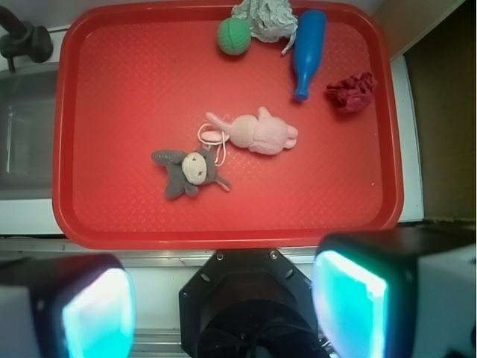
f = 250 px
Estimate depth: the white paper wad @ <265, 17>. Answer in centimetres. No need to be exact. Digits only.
28
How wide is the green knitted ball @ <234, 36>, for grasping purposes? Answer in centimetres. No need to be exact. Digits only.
4
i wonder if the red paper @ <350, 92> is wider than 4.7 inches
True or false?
False.
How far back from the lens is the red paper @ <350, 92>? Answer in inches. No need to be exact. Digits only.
11
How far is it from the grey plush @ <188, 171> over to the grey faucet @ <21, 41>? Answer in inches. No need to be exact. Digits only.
10
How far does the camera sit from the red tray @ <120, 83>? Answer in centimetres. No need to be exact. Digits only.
30
